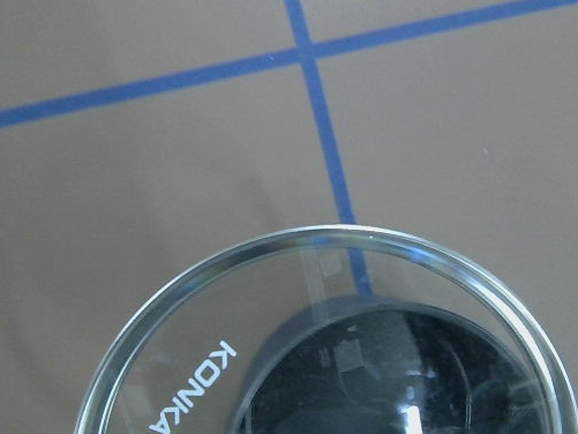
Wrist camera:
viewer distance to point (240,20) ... 34.3 centimeters
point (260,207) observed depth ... 34.3 centimeters
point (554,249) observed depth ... 35.6 centimeters
